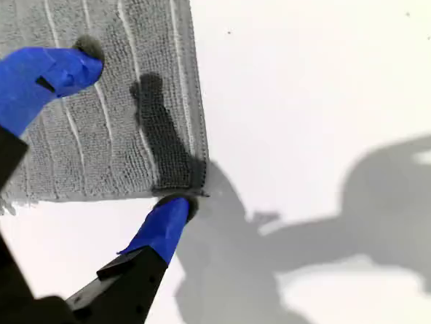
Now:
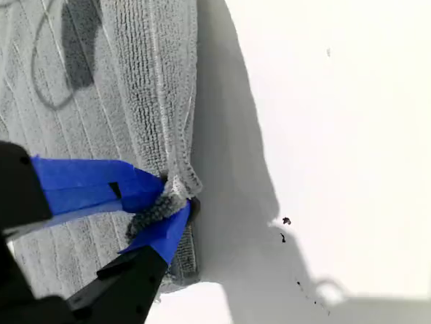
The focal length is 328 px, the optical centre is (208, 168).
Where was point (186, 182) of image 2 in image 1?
moved
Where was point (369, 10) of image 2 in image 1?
out of view
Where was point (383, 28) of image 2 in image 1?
out of view
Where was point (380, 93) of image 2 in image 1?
out of view
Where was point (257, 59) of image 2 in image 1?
out of view
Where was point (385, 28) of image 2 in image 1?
out of view
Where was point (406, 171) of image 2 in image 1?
out of view
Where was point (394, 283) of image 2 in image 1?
out of view
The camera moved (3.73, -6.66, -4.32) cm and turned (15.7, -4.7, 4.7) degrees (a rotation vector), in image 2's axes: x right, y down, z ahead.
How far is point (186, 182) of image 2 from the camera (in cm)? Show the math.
In image 1: it moved, so can't triangulate
Estimated depth: about 13.2 cm
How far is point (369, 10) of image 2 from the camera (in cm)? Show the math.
In image 1: out of view, so can't triangulate
Estimated depth: about 12.6 cm
